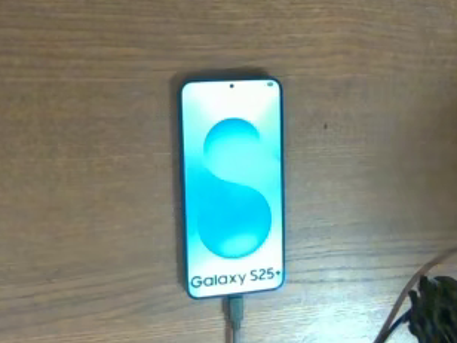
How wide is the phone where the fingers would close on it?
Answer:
The phone has a width of 75 mm.
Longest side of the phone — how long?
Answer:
The real-world length of the phone comes to approximately 155 mm.
